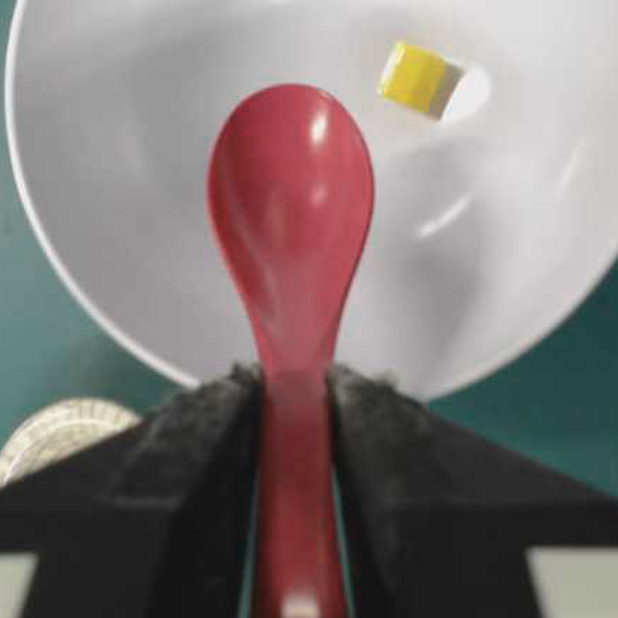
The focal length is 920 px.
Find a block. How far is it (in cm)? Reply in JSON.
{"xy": [415, 78], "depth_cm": 25.5}
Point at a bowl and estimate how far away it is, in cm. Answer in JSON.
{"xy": [541, 211], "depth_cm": 24.0}
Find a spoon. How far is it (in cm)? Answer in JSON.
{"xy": [287, 211], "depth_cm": 17.9}
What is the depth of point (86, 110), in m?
0.24
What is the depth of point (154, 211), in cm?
24.8
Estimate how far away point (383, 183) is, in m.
0.26
